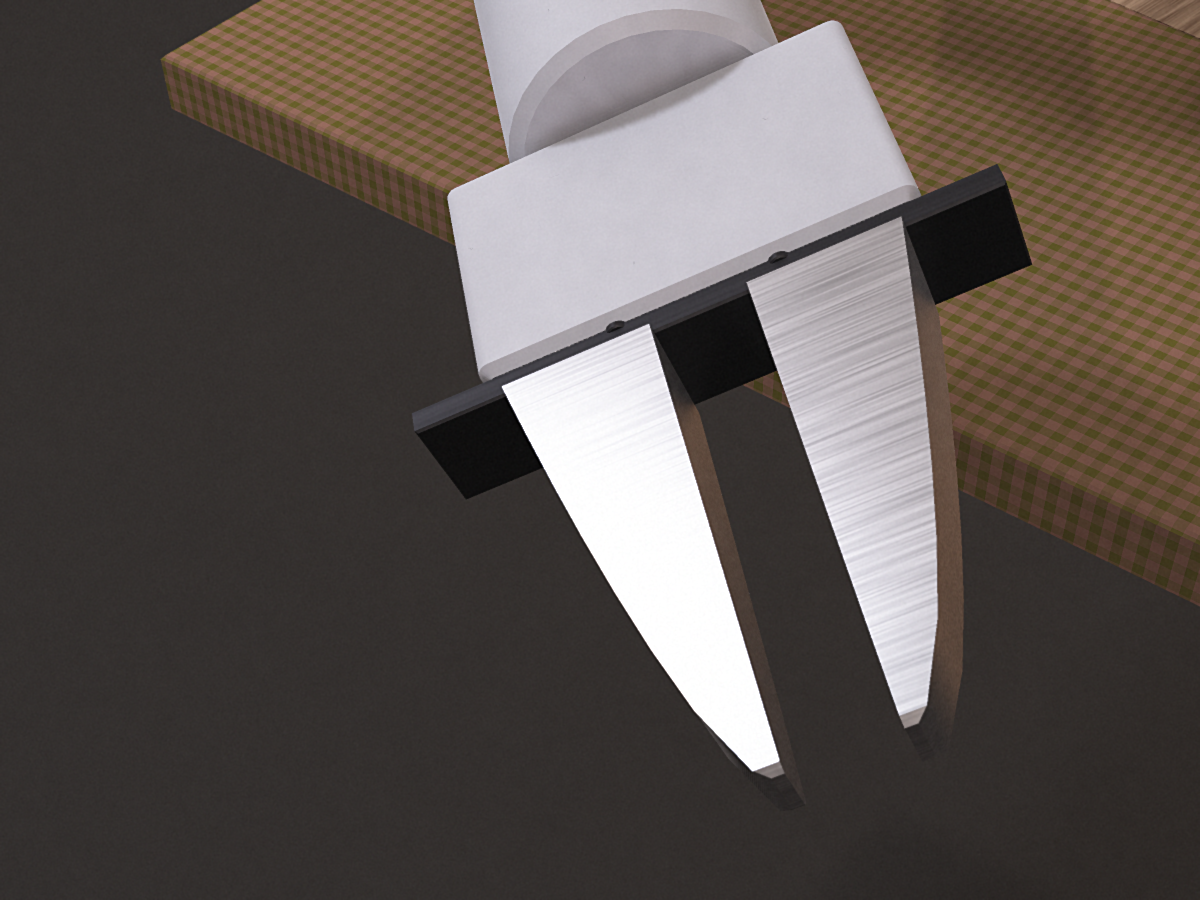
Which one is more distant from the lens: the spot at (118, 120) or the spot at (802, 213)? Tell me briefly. The spot at (118, 120), by depth.
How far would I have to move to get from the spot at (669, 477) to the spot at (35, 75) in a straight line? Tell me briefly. About 1958 millimetres, straight-line.
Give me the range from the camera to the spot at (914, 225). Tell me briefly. 339 millimetres.
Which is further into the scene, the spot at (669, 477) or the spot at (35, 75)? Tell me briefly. Probably the spot at (35, 75).
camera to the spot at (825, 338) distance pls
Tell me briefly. 327 millimetres or so.
